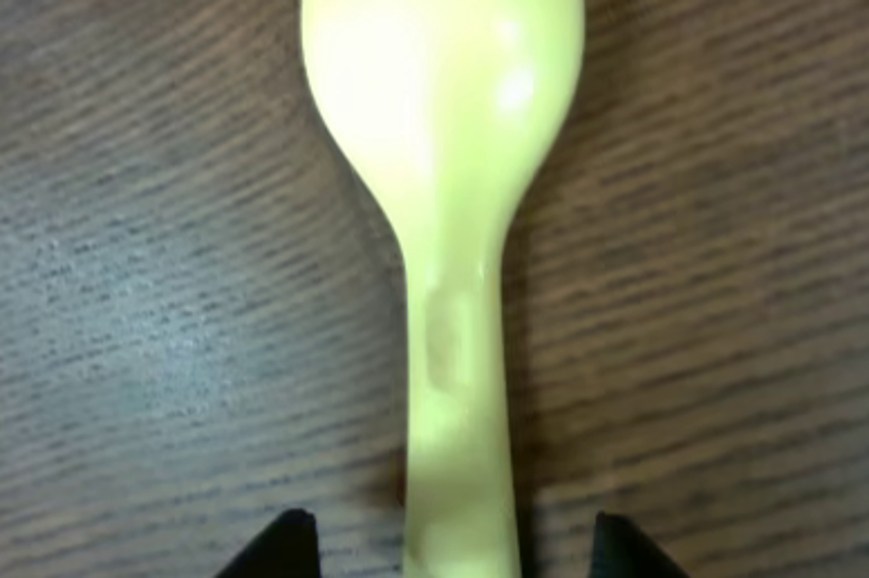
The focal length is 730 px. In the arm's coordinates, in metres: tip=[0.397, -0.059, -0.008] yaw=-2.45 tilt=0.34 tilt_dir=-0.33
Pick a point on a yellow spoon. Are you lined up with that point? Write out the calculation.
Yellow spoon: at (444, 10)
Going straight down, the gripper lands at: (453, 547)
Error right in the image ~ 0.000 m
Error up in the image ~ 0.066 m
Image right, in the arm's axes = (cos(yaw), sin(yaw)) = (cos(-2.45), sin(-2.45)) = (-0.770, -0.638)
Image up, in the arm's axes = (-sin(yaw), cos(yaw)) = (0.638, -0.770)
Move = error right * image right + error up * image up = 0.000 * (-0.770, -0.638) + 0.066 * (0.638, -0.770) = (0.042, -0.051) m
Goal = tip + move = (0.397, -0.059) + (0.042, -0.051) = (0.439, -0.110) m
Distance to move = sqrt(0.042**2 + (-0.051)**2) = 0.066 m
Lined up (within 0.02 m)? 0.066 >= 0.02, so no
